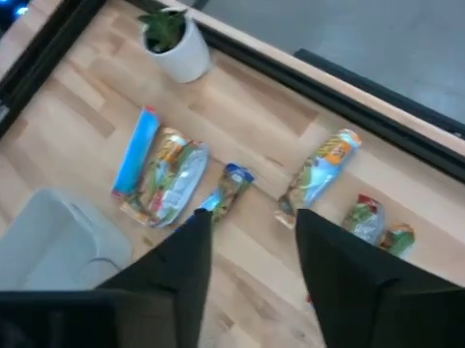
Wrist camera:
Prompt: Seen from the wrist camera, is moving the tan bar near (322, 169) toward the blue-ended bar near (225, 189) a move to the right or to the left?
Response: left

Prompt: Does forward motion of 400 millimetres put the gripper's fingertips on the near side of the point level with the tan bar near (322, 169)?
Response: no

